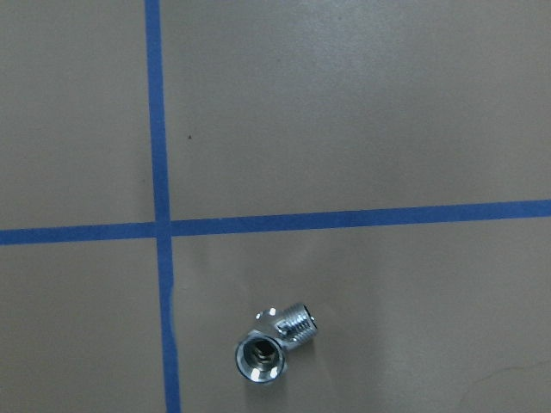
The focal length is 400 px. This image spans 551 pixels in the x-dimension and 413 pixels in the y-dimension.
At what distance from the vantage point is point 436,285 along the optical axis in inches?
9.50

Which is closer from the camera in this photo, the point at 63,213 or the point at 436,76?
the point at 436,76

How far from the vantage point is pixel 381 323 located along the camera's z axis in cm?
24.4

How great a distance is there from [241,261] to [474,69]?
0.185m

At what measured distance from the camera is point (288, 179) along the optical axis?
0.249m

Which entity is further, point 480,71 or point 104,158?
point 104,158

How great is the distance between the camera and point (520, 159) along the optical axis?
0.237m

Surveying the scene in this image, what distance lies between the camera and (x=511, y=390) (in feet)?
0.777

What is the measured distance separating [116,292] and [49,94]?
0.139 m

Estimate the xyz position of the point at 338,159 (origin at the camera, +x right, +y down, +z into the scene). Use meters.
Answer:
(0.039, -0.028, 0.247)

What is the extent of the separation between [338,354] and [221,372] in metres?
0.075

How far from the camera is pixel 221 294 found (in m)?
0.253

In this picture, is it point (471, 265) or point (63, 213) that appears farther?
point (63, 213)

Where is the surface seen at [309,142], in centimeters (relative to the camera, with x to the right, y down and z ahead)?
(2.1, -3.9, 24.8)

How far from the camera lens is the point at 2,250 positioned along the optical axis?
0.266 m

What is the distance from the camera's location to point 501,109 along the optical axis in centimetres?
23.8

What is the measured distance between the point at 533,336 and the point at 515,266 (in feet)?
0.142

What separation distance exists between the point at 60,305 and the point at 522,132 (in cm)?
31.1

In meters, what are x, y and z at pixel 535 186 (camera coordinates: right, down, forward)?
(0.155, -0.011, 0.236)

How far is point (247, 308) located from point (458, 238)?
13.6cm

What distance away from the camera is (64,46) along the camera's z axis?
0.862ft
